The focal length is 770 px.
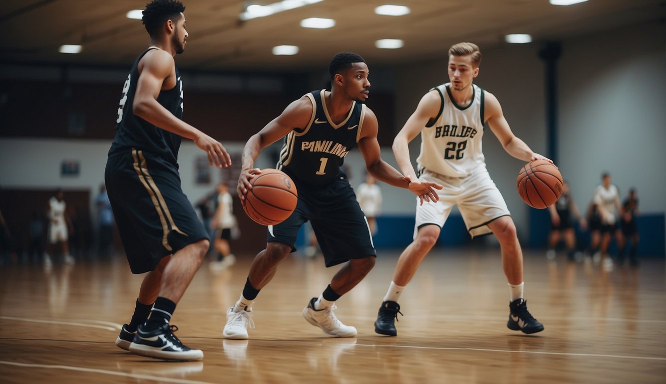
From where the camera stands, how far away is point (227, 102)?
75.0ft

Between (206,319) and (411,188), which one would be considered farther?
(206,319)

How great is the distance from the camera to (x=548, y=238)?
19438 mm

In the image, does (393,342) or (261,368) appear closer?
(261,368)

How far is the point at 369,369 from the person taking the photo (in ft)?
12.7

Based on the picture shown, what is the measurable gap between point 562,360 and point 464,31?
1456 cm

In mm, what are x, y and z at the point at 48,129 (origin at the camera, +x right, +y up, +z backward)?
(-7852, 1713, -21141)

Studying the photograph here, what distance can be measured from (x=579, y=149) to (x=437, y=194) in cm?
1421

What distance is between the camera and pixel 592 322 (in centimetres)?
584

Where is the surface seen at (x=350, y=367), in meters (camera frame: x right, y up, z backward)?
(0.09, -0.90, -3.94)

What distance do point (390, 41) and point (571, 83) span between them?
4.54m

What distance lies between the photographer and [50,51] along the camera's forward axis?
20016 mm

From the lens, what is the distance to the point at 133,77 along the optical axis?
4.13 meters

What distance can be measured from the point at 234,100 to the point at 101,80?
3.87 m

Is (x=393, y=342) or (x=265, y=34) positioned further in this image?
(x=265, y=34)

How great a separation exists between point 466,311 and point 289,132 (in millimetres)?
2786

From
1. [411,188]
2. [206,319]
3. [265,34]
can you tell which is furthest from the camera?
[265,34]

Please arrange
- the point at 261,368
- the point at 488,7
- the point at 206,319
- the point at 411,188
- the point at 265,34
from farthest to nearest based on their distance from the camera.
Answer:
the point at 265,34
the point at 488,7
the point at 206,319
the point at 411,188
the point at 261,368

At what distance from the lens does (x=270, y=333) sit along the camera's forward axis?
5.36 meters

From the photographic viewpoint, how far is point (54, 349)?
4.53m

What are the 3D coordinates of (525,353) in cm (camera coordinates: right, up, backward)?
(110, -92, -436)

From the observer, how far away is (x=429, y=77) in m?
21.9

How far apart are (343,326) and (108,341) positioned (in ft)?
5.07
